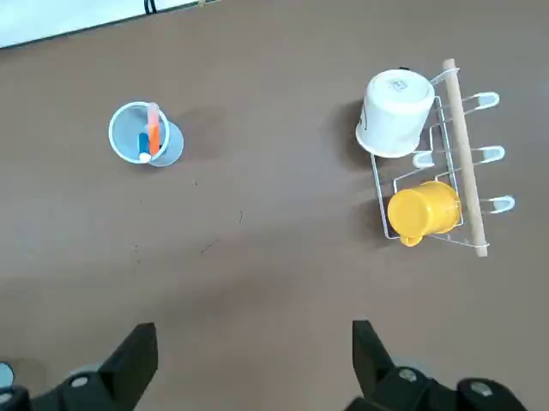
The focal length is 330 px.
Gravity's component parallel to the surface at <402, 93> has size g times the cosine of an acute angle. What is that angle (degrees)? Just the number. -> 57
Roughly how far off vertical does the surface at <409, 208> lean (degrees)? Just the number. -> 38
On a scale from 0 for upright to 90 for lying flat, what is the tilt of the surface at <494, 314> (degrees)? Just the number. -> 90
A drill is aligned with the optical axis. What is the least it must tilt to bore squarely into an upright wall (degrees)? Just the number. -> 87
